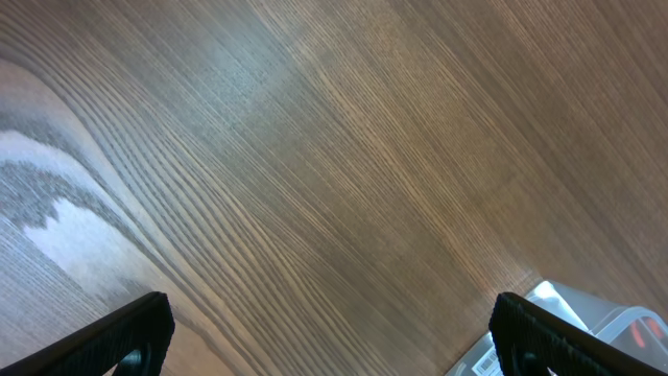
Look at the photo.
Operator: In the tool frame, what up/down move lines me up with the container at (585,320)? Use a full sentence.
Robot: The TCP, moving up or down in the gripper's frame to center on the container at (585,320), needs to go 0.209 metres down.
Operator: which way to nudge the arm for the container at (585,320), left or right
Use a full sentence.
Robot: To bring the tool in line with the container at (585,320), nudge it right.
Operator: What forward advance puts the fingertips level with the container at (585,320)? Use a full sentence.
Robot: To be level with the container at (585,320), the gripper must still advance 0.188 metres.
